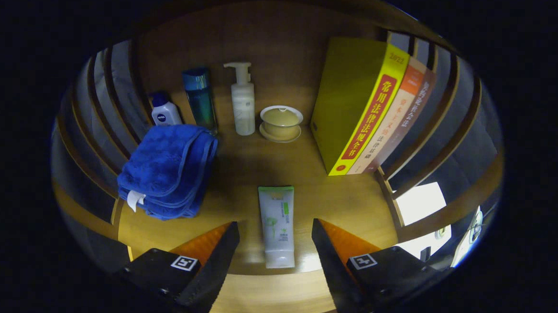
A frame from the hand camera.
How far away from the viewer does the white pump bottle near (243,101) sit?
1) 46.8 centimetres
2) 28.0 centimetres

2

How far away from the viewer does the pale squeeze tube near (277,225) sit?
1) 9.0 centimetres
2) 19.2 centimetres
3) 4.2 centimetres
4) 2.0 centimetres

2

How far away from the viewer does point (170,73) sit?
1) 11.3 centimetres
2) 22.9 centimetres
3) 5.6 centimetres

2

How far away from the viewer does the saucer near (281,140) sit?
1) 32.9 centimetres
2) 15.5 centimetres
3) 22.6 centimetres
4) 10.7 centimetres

1

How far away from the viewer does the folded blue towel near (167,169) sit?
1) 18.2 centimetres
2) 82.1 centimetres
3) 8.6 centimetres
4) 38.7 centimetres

1

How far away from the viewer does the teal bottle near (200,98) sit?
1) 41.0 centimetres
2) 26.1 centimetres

2

